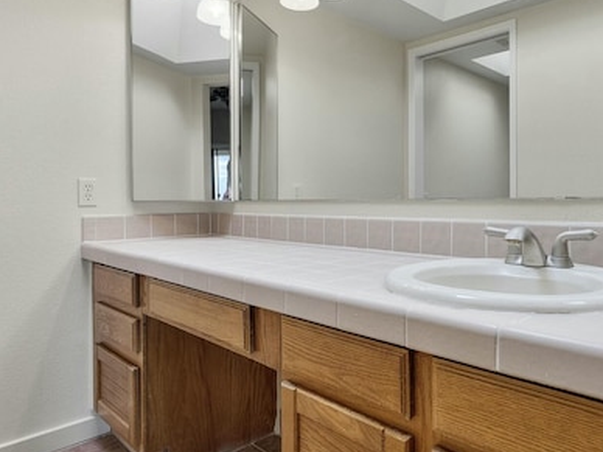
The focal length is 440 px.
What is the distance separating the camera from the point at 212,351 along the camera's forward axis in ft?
5.63

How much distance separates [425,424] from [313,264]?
57 centimetres

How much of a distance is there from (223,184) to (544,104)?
1460mm

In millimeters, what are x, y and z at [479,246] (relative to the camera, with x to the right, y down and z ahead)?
(494, 56, 1160)

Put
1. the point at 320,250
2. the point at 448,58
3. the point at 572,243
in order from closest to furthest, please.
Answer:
the point at 572,243 < the point at 448,58 < the point at 320,250

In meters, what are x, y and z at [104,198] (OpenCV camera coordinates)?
(-0.78, -0.12, 1.94)

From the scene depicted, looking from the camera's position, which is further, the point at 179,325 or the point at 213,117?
the point at 213,117

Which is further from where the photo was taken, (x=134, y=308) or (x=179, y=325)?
(x=134, y=308)

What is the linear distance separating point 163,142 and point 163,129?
54 mm

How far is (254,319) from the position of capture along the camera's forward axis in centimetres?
103

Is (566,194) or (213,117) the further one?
(213,117)

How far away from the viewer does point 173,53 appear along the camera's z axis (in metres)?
2.00

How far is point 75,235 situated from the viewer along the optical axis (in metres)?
1.89

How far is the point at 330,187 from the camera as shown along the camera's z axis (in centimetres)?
161

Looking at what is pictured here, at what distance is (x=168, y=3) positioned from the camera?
198 centimetres

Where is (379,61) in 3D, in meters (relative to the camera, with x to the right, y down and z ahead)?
(0.26, -0.54, 1.39)

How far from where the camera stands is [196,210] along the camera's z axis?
7.32 ft

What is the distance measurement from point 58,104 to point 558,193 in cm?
178

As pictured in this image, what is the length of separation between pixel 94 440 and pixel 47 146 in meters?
1.16

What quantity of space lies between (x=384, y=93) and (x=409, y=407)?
997mm

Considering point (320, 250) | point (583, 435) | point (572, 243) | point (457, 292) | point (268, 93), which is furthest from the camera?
point (268, 93)

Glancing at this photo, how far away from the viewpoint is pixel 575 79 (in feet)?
3.09

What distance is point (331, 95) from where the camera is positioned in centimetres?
157
